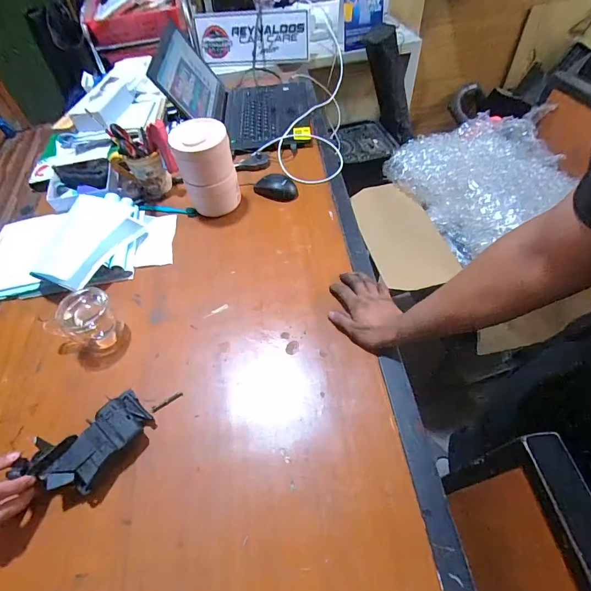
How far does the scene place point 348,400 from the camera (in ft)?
1.808

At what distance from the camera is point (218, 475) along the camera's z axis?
497 millimetres

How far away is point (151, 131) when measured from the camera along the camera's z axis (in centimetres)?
79.1

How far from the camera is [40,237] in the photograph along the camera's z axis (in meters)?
0.808

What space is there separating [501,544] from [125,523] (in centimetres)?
52.3

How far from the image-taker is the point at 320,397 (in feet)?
1.830

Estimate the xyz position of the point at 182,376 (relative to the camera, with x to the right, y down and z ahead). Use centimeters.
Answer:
(-18.9, 13.6, 59.7)

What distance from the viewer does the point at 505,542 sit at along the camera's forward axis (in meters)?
0.507

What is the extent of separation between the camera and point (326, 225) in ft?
2.597

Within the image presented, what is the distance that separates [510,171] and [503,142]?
155mm

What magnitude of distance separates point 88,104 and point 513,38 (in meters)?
1.744

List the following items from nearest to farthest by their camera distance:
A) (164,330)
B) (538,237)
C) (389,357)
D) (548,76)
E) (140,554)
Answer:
(538,237), (140,554), (389,357), (164,330), (548,76)

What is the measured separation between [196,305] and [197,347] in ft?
0.304

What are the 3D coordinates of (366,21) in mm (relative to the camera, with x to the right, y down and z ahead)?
(275, -1058, 1373)

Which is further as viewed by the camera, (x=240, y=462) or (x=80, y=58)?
(x=80, y=58)

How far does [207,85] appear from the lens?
1087 mm

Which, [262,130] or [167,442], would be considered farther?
[262,130]

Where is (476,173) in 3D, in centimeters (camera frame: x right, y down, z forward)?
(43.7, -29.5, 85.8)

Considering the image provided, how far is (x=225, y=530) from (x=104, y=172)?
837mm

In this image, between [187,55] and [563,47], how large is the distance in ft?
5.650

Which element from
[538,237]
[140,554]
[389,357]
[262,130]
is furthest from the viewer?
[262,130]

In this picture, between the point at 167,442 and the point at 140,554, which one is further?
the point at 167,442

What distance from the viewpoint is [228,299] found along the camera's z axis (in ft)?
2.228
